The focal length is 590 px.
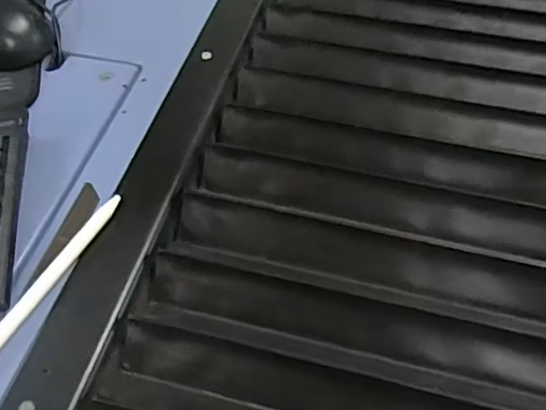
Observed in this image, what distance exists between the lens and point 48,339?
1.018 feet

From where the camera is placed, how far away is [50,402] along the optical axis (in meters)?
0.29

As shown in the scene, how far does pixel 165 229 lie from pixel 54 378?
0.359 ft

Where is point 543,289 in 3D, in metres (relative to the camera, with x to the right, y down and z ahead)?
(0.152, 0.048, 0.337)

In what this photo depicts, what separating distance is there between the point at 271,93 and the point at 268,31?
0.07 m

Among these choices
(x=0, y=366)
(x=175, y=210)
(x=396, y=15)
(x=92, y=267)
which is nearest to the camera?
(x=0, y=366)

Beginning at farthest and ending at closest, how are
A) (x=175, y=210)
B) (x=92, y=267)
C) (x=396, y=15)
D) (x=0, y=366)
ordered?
1. (x=396, y=15)
2. (x=175, y=210)
3. (x=92, y=267)
4. (x=0, y=366)

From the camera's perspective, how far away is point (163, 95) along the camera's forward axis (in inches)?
16.75

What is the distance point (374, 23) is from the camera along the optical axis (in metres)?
0.47

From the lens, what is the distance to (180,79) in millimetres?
435

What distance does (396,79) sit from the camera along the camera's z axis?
1.444ft

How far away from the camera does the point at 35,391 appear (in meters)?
0.30

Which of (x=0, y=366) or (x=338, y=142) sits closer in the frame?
(x=0, y=366)

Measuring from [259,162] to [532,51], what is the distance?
0.22 m

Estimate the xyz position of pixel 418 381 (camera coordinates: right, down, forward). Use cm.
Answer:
(8.0, 9.7, 32.6)

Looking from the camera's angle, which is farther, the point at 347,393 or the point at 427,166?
the point at 427,166

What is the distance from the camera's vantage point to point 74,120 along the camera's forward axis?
410 millimetres

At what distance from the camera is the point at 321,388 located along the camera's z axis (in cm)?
30.9

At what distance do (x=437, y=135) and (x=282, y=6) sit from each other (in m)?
0.18

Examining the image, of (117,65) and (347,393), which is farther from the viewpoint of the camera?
(117,65)

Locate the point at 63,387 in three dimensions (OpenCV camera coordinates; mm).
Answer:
(-108, 94, 299)

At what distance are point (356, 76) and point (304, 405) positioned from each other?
0.25m

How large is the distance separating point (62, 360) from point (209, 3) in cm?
31.4
